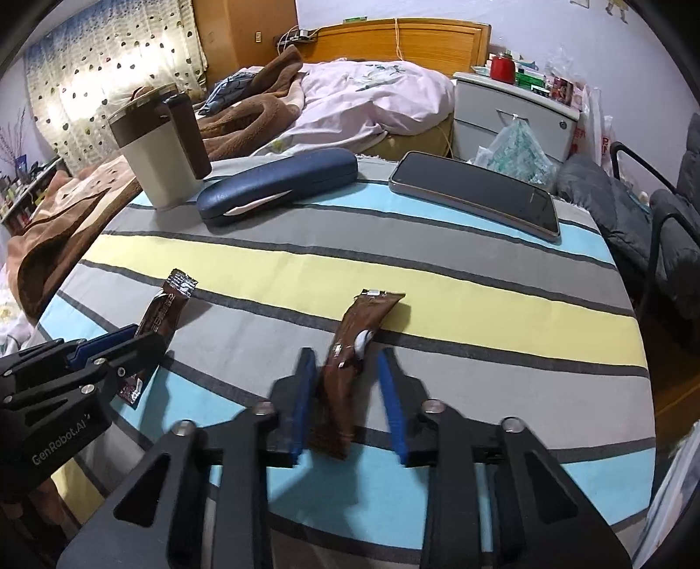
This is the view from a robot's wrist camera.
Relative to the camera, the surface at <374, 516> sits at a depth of 3.2 inches.
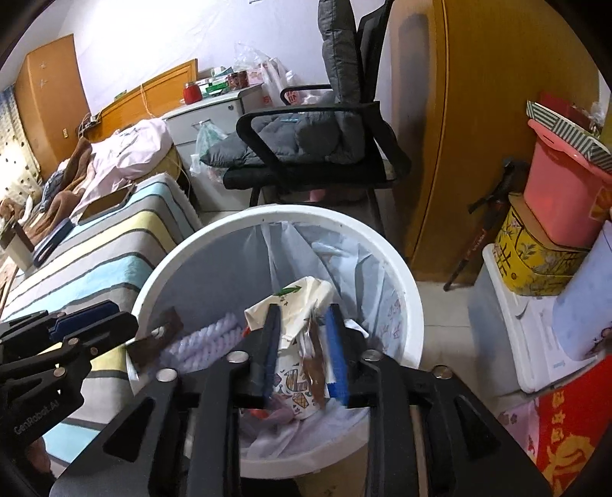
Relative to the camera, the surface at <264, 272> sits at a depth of 10.7 inches.
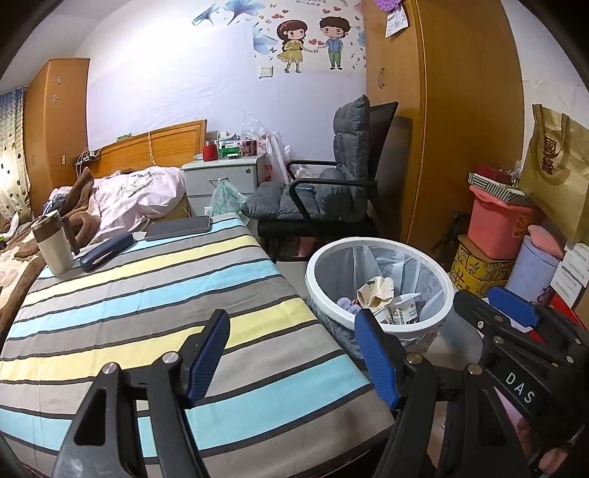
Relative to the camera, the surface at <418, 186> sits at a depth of 25.5 inches.
